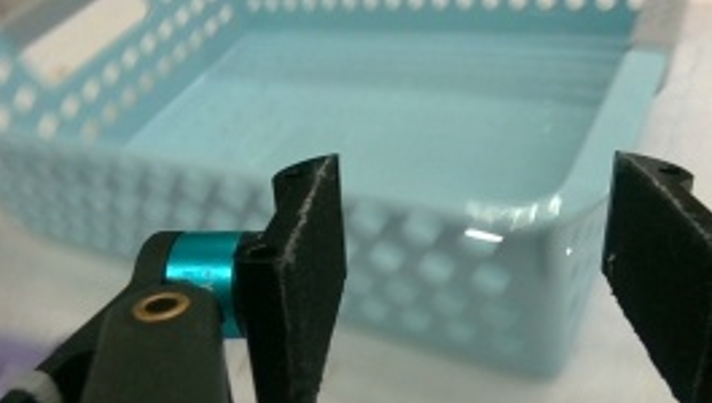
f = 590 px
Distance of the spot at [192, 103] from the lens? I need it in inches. Its depth is about 14.9 inches.
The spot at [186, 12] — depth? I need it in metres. Depth: 0.372 metres.
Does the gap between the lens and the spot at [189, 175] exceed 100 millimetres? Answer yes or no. yes
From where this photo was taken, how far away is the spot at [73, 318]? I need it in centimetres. About 26.5 centimetres from the camera.
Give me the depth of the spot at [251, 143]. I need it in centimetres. Its depth is about 32.2 centimetres.
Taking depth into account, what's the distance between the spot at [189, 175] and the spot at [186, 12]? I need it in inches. approx 8.8 inches
